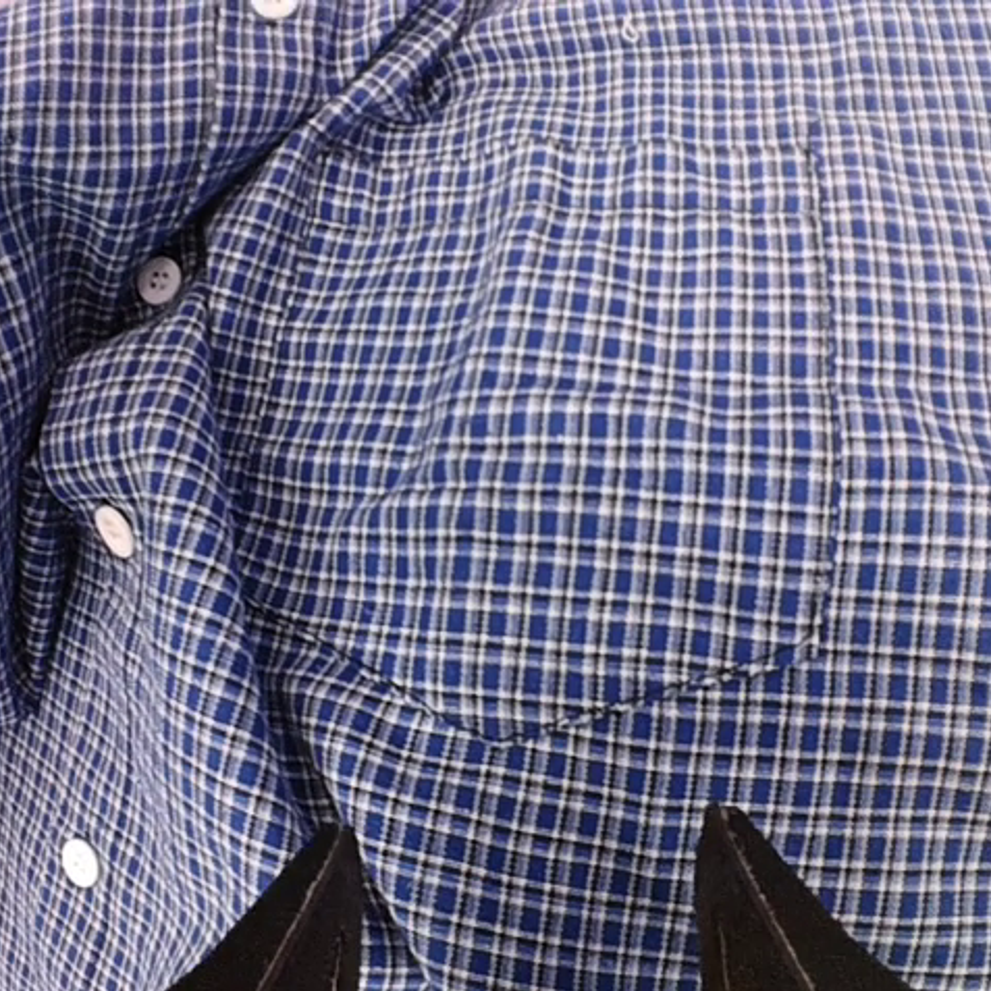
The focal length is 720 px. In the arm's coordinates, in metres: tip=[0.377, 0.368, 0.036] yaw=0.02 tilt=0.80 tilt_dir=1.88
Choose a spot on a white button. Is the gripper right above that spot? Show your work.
White button: at (79, 861)
Going straight down, the gripper lands at: (560, 829)
Offset right in the image: about -0.122 m
Offset up in the image: about -0.024 m
Image right, in the arm's axes = (cos(yaw), sin(yaw)) = (cos(0.02), sin(0.02)) = (1.000, 0.020)
Image up, in the arm's axes = (-sin(yaw), cos(yaw)) = (-0.020, 1.000)
Move = offset right * image right + offset up * image up = -0.122 * (1.000, 0.020) + (-0.024) * (-0.020, 1.000) = (-0.122, -0.026) m
Goal = tip + move = (0.377, 0.368) + (-0.122, -0.026) = (0.255, 0.342) m
Length of the move = sqrt((-0.122)^2 + (-0.026)^2) = 0.125 m
Lined up (within 0.02 m)? 0.125 >= 0.02, so no
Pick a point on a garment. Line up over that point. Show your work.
Garment: at (499, 435)
Going straight down, the gripper lands at: (560, 829)
Offset right in the image: about -0.010 m
Offset up in the image: about 0.073 m
Image right, in the arm's axes = (cos(yaw), sin(yaw)) = (cos(0.02), sin(0.02)) = (1.000, 0.020)
Image up, in the arm's axes = (-sin(yaw), cos(yaw)) = (-0.020, 1.000)
Move = offset right * image right + offset up * image up = -0.010 * (1.000, 0.020) + 0.073 * (-0.020, 1.000) = (-0.011, 0.073) m
Goal = tip + move = (0.377, 0.368) + (-0.011, 0.073) = (0.366, 0.441) m
Length of the move = sqrt((-0.011)^2 + 0.073^2) = 0.074 m
Already lined up (within 0.02 m)? 0.074 >= 0.02, so no
